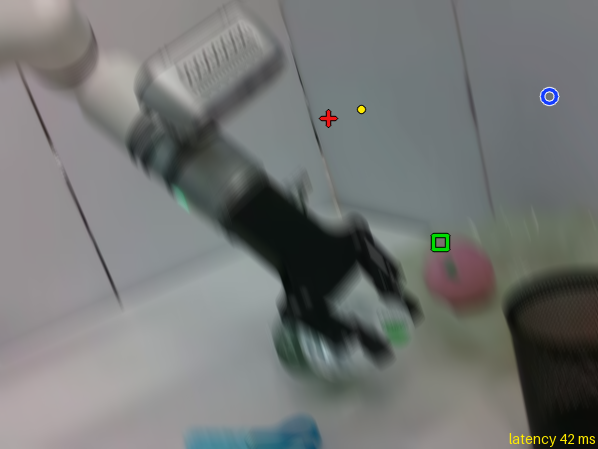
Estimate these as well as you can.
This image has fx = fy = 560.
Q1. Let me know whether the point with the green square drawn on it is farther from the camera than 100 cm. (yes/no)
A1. no

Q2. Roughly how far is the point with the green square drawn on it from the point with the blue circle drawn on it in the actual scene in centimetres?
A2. 18.4 cm

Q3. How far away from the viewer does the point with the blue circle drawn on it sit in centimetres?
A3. 52.9 cm

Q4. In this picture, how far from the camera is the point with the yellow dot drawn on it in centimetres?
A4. 81.2 cm

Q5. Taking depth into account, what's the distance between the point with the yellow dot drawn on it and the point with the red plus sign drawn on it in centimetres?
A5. 10.1 cm

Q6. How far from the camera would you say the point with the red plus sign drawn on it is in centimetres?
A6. 90.4 cm

